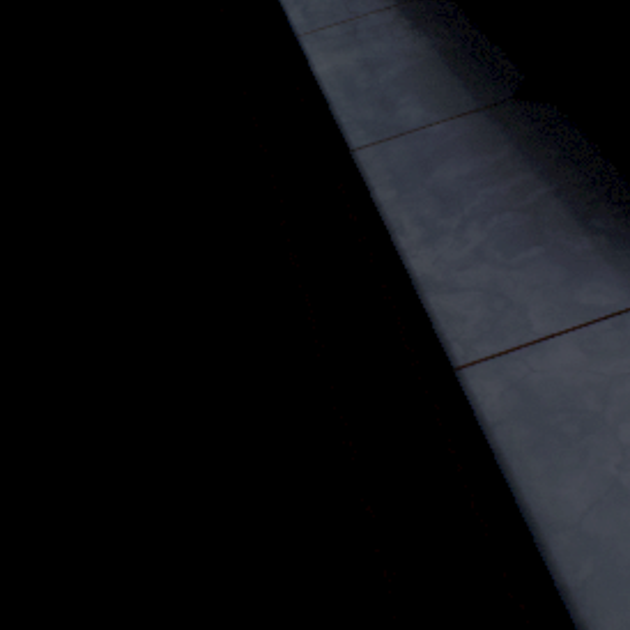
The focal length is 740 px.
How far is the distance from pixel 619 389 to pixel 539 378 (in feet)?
0.41

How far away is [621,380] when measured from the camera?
118cm

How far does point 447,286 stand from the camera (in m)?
1.41

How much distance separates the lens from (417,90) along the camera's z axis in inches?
76.0

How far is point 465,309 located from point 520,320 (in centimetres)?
10

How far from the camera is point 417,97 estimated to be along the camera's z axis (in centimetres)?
191

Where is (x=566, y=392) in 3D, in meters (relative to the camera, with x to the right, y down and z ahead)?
(0.41, 0.12, 1.19)

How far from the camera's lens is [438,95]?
1.89 metres

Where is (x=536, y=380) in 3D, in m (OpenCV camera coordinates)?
(0.37, 0.10, 1.22)

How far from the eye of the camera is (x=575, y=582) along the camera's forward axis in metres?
1.00

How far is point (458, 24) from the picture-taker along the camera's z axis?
84.1 inches

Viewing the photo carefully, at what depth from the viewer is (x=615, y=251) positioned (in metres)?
1.36

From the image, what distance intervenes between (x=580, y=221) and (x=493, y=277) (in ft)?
0.74

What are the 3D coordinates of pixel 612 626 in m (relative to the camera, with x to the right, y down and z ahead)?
(0.38, 0.38, 0.95)

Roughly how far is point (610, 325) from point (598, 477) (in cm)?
29

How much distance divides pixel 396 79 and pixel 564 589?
144cm

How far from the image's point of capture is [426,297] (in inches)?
55.3
